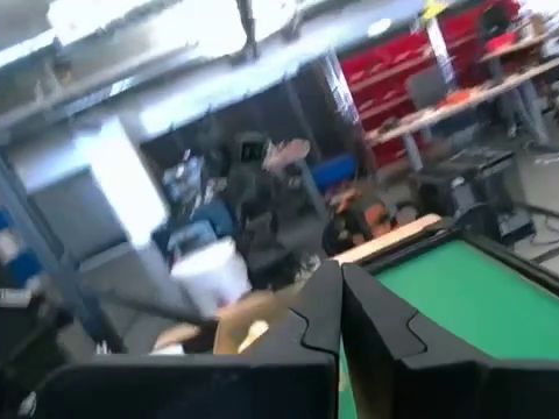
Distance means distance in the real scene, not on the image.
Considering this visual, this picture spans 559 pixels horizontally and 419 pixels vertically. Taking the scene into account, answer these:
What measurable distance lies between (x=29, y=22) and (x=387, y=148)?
3360 millimetres

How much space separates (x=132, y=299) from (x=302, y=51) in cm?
354.9

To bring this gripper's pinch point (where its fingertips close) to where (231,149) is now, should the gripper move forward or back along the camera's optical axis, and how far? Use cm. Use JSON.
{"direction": "forward", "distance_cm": 55.2}

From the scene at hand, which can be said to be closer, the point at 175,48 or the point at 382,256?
the point at 382,256

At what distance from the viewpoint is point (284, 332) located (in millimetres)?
65

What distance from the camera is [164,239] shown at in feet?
9.633

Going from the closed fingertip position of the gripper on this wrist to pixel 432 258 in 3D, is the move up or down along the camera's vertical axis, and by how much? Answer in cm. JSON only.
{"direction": "down", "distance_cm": 7.8}

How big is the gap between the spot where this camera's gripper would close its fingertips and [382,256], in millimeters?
720

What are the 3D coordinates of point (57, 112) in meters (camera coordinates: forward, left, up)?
(3.915, 2.200, 0.969)

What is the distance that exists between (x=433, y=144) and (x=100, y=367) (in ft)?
12.052

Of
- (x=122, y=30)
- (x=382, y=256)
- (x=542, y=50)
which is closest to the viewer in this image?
(x=382, y=256)

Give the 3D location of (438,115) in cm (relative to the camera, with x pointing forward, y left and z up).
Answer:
(302.6, -131.3, 77.5)

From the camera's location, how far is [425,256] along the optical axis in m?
0.738

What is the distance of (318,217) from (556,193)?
5.876ft

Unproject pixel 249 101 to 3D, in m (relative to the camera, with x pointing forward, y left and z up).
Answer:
(3.825, 0.291, 1.080)

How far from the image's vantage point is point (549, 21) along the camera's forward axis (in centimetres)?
296.0

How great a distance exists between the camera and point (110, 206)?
4102 mm

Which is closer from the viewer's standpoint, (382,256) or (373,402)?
(373,402)

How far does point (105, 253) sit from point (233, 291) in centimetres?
215.8

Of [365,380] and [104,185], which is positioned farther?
[104,185]

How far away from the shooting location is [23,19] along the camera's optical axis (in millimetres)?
3384

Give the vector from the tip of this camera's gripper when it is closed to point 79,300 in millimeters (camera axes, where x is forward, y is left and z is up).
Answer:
(634, 396, -154)

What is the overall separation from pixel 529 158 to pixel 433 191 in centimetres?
165.9

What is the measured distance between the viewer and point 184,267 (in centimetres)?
264.6

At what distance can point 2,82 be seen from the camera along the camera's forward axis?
383.0 centimetres

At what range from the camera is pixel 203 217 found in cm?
292.4

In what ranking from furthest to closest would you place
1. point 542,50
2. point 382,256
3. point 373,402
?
point 542,50 → point 382,256 → point 373,402
